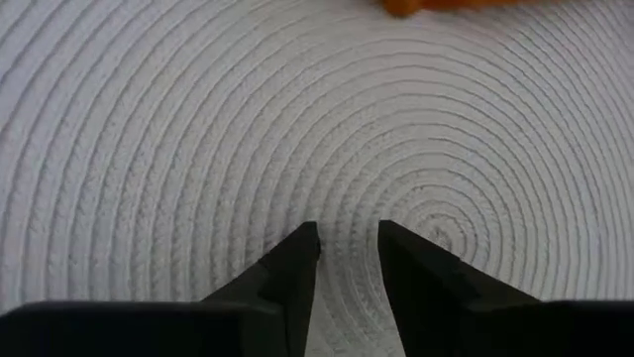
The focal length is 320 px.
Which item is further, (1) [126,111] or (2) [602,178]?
(2) [602,178]

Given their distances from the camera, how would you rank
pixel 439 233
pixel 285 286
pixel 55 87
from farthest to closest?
pixel 439 233
pixel 55 87
pixel 285 286

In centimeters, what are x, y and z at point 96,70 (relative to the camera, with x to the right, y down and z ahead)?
(-6.3, -3.1, 8.9)

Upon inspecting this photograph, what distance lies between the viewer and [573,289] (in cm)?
12.3

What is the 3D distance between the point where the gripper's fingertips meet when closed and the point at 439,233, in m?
0.032

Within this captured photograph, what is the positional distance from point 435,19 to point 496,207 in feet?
0.238

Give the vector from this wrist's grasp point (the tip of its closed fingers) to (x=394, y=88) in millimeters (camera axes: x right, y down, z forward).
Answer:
(16, -51, 2)

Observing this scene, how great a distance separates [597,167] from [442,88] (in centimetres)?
7.7

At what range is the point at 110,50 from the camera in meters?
0.091

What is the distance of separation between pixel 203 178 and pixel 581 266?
14.5cm

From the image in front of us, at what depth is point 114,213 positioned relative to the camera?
0.288 feet

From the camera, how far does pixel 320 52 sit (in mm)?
106

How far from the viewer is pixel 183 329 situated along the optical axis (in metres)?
0.035

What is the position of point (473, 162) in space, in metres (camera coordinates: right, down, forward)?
(0.056, -0.007, 0.116)

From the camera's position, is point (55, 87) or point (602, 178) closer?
point (55, 87)

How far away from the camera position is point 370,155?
0.108m

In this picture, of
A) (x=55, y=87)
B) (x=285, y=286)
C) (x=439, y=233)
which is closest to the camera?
(x=285, y=286)

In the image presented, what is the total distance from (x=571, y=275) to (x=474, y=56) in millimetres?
93

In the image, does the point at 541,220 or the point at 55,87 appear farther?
the point at 541,220

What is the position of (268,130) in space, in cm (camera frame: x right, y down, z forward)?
(-1.6, -1.6, 10.0)

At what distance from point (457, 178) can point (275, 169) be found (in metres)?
0.064

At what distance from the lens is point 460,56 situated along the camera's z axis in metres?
0.118

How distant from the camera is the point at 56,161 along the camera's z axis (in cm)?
8.5

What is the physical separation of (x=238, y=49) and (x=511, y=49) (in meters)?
0.104

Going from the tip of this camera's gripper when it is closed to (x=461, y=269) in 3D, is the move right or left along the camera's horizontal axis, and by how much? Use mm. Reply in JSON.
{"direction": "right", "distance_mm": 21}

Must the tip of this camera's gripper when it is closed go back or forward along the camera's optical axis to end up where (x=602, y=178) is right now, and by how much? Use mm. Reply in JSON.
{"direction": "forward", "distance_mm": 21}

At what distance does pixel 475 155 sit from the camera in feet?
0.383
